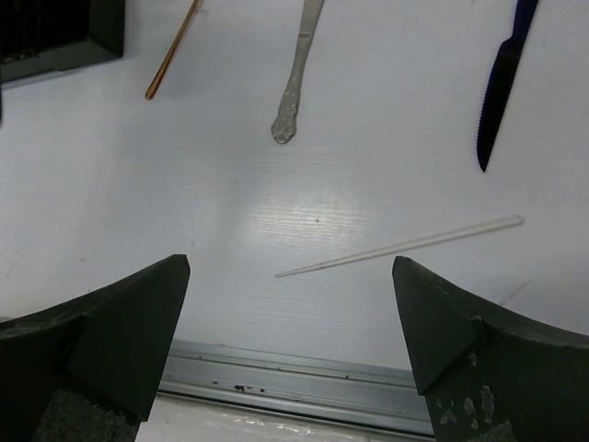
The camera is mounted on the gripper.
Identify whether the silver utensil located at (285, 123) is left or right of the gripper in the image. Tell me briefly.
Left!

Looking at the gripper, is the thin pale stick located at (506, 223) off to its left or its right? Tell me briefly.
Right for the thin pale stick located at (506, 223).

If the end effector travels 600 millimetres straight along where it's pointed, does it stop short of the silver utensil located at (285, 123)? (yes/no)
no

